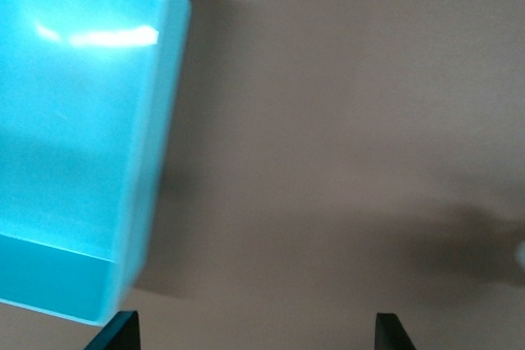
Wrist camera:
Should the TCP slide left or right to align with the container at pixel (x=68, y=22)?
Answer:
Hmm, left.
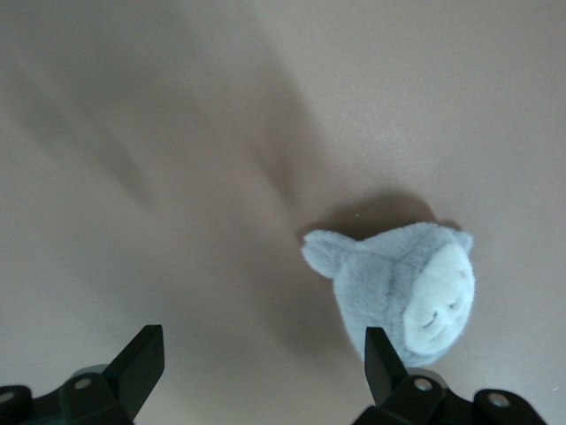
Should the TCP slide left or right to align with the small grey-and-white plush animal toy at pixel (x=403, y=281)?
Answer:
Hmm, right.
